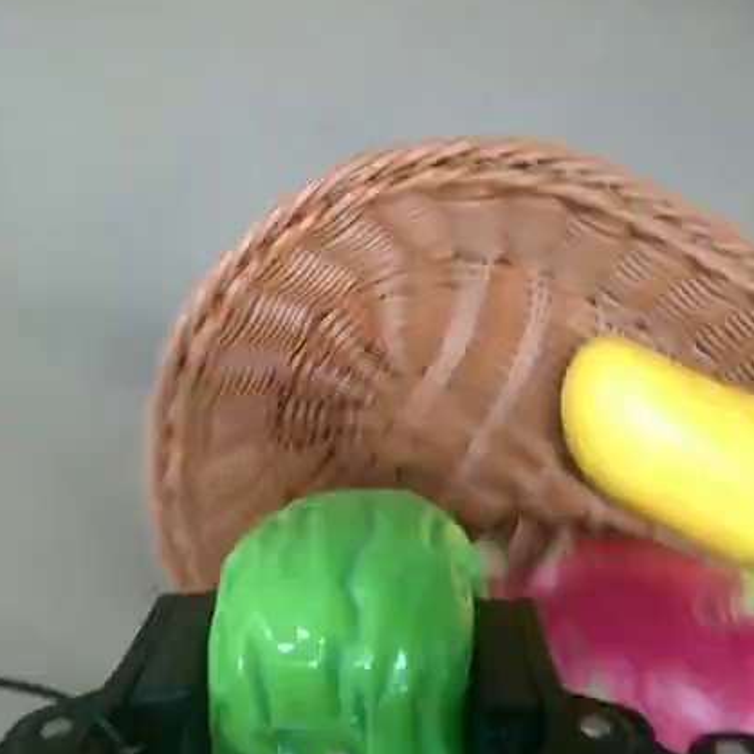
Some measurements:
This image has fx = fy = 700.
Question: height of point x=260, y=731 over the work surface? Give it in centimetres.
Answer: roughly 21.4 cm

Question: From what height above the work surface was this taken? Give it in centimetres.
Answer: roughly 31.7 cm

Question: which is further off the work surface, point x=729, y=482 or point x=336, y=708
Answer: point x=336, y=708

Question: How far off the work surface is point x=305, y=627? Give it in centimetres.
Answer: roughly 21.1 cm

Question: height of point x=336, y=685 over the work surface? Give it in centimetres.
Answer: roughly 21.4 cm

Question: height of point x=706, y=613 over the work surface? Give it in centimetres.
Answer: roughly 9.6 cm

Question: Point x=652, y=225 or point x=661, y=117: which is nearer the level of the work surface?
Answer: point x=661, y=117

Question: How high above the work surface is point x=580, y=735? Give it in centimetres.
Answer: roughly 22.9 cm

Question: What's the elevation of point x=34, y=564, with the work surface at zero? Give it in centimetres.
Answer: roughly 0.0 cm

